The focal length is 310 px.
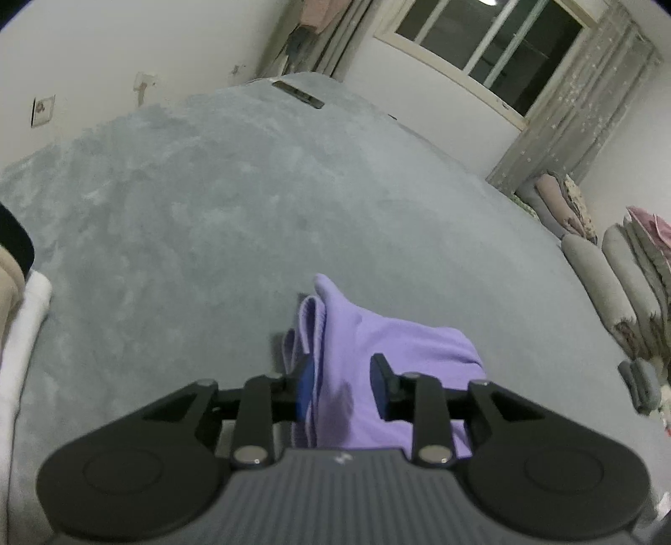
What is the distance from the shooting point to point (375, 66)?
195.4 cm

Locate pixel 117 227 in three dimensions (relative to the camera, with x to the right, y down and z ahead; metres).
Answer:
(-0.182, -0.048, 0.201)

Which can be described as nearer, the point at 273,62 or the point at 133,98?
the point at 133,98

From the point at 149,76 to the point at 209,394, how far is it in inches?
57.57

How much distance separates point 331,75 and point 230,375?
2.436 metres

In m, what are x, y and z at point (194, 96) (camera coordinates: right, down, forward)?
(-0.271, -0.349, 0.446)

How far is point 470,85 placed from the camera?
196.2cm

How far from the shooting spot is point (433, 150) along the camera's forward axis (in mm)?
1135

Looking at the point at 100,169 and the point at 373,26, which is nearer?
the point at 100,169

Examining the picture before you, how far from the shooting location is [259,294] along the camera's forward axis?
23.9 centimetres

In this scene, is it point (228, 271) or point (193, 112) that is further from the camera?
point (193, 112)

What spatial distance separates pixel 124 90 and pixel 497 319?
1438 mm

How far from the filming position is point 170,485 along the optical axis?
4.5 centimetres

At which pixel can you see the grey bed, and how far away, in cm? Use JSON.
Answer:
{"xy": [210, 210], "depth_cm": 27.3}

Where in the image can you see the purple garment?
(378,348)

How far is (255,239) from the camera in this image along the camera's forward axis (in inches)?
11.00

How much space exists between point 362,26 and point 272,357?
246.1 centimetres

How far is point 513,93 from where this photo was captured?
2002 mm

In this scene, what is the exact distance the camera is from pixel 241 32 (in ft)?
4.350
